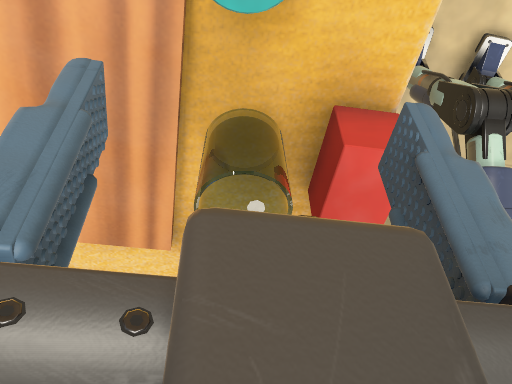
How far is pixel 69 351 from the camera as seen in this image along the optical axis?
0.06 m

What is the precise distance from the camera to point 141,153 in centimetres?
41.4

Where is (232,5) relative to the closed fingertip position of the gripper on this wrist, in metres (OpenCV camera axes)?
(-0.013, -0.090, 0.132)

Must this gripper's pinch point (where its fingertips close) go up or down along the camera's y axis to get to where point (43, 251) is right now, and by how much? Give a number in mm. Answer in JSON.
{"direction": "down", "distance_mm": 38}

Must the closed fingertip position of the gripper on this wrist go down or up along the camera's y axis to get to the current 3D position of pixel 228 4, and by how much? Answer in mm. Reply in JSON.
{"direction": "up", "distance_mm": 90}

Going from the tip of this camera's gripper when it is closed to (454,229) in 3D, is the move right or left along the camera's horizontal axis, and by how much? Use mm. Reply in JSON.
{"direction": "right", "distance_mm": 48}

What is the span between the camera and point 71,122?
0.383 ft

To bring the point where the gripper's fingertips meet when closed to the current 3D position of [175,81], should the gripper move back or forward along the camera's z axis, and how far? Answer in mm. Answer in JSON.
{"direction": "forward", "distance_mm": 211}

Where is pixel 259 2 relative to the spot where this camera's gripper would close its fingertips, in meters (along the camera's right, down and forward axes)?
(0.003, -0.091, 0.131)

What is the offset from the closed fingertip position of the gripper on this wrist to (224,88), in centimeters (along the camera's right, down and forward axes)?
(-2.5, -6.2, 23.6)

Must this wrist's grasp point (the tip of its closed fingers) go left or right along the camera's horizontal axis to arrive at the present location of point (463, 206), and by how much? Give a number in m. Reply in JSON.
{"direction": "right", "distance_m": 0.052}

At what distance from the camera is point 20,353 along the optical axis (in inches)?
2.43

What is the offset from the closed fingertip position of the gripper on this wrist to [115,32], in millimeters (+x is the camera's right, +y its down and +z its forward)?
(-101, -91, 184)

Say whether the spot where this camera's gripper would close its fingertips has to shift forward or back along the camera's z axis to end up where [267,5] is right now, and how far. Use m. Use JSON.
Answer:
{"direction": "forward", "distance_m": 0.132}

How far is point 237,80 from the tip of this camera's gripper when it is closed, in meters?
0.24

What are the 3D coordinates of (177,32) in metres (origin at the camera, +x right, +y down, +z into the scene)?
(-0.057, -0.116, 0.341)

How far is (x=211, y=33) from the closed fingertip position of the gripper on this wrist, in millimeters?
229

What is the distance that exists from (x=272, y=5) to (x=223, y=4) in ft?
0.10
